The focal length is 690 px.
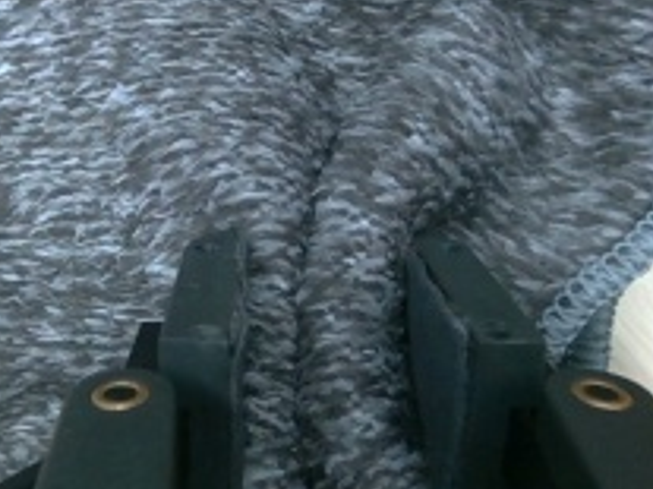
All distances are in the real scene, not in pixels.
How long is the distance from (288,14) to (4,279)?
0.067 meters

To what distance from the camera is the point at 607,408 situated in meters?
0.070

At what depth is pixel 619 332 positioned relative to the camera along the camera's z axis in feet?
0.441

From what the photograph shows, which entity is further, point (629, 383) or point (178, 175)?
point (178, 175)

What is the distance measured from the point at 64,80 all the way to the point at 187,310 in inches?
2.39

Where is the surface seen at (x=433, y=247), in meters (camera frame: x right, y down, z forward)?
(0.014, 0.000, 0.095)

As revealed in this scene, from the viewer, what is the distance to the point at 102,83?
11.6cm

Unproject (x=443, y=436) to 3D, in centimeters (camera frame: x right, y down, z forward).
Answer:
(1.3, 2.2, 8.2)

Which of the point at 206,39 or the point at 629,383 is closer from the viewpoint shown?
the point at 629,383

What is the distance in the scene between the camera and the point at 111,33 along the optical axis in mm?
119

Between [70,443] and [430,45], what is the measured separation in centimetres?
7.8

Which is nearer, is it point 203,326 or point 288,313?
point 203,326

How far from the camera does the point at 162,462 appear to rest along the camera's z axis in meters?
0.059

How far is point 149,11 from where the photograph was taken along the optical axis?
12.0 centimetres

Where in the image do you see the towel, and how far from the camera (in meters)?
(260, 64), 0.116 meters

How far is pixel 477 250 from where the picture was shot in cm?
10.1

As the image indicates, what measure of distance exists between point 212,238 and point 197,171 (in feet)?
0.045

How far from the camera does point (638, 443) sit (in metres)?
0.065
